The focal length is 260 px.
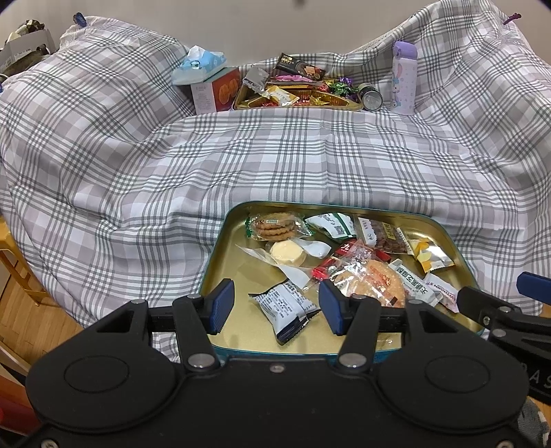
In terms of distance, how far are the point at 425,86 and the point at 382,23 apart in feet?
0.711

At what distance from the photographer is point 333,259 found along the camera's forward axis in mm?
278

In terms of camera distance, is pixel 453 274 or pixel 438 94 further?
pixel 438 94

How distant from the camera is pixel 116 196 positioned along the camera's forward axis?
0.374 metres

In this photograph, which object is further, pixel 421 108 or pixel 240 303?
pixel 421 108

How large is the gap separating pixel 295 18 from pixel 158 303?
73.4cm

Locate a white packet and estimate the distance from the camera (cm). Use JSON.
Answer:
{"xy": [288, 307], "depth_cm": 23.5}

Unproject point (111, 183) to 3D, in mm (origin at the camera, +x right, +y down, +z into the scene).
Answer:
(-291, -72, 376)

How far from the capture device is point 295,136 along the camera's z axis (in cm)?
46.8

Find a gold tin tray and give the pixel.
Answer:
[238, 275]

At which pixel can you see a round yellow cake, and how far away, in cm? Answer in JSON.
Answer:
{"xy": [288, 251], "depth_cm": 29.2}

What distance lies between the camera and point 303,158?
1.356 ft

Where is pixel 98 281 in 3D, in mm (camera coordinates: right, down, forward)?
(-283, 89, 325)

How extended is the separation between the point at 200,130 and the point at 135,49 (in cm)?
27.9

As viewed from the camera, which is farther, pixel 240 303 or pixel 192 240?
pixel 192 240

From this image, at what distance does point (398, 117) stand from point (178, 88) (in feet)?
1.775

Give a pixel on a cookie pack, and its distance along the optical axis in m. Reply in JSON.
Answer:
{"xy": [273, 225], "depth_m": 0.307}

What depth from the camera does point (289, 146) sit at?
443 mm

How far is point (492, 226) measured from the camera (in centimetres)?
30.3

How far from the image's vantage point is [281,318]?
0.230 m

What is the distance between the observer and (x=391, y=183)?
35.4 cm
